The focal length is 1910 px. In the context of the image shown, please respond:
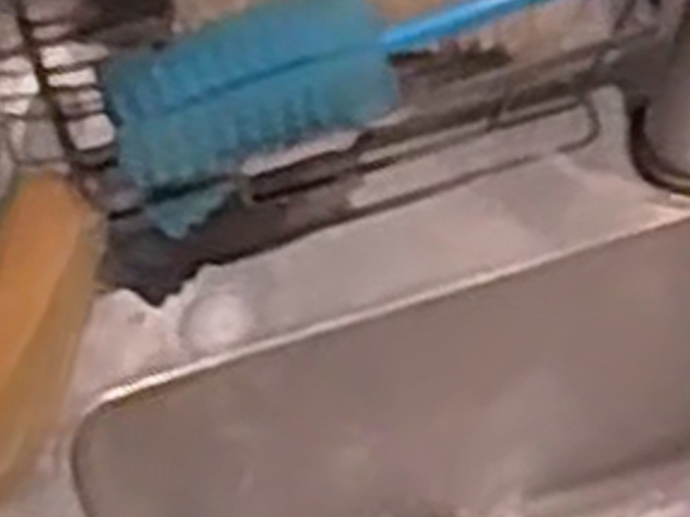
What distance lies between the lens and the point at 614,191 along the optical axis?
70.0 cm

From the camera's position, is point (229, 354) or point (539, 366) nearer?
point (229, 354)

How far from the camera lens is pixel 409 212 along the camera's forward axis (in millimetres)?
693

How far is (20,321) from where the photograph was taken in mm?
581

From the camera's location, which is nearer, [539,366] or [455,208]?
[455,208]

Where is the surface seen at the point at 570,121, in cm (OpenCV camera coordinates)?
(8.4, -5.1, 71.6)

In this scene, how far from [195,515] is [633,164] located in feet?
0.87

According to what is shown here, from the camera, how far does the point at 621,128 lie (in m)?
0.71

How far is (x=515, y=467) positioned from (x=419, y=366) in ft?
0.31

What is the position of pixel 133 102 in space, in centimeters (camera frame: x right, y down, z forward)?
(-6.7, -4.9, 59.8)

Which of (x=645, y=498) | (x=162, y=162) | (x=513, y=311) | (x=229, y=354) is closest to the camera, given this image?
(x=162, y=162)

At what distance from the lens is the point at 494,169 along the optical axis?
2.309 ft

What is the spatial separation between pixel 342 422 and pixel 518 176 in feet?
0.55

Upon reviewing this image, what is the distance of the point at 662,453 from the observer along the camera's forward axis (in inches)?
36.98

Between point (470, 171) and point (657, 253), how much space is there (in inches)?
7.58

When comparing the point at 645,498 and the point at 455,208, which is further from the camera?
the point at 645,498

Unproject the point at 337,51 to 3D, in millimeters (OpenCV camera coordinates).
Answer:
(-2, -65, 594)

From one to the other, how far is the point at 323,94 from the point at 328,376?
0.23 meters

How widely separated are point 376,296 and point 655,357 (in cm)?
26.2

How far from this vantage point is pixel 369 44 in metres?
0.60

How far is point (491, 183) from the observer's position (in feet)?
2.29

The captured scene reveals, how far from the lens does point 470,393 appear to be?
0.85 meters

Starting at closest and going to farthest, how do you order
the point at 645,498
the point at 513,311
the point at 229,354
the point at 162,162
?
1. the point at 162,162
2. the point at 229,354
3. the point at 513,311
4. the point at 645,498
